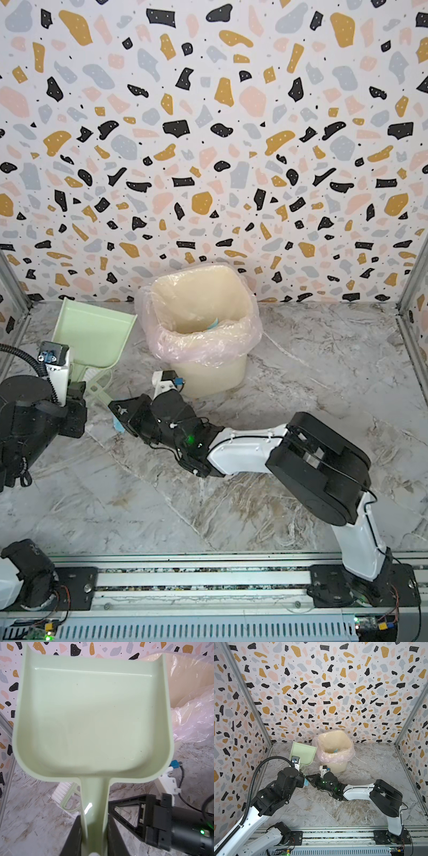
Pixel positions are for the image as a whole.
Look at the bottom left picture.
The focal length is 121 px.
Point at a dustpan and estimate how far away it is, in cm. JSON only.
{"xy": [91, 716], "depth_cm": 11.7}
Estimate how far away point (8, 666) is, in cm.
44.0
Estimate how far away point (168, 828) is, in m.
0.153
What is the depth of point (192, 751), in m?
0.453
